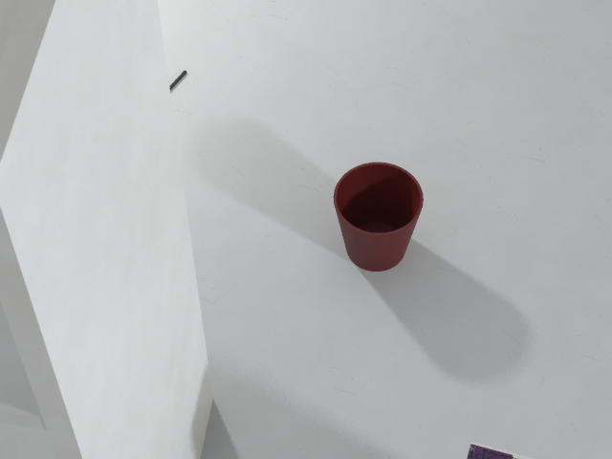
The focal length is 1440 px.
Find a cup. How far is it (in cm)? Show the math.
Position in the image: (378, 211)
Edge pixels: (354, 263), (391, 164)
Apparent span = √((391 − 354)² + (263 − 164)²) = 106 px
Real span ≈ 11.2 cm
Depth = focal length × real span / apparent span = 1440 × 11.2 / 106 = 152.2 cm
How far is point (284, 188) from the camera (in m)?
1.58
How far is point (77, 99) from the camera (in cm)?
79.5
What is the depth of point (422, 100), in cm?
165.0
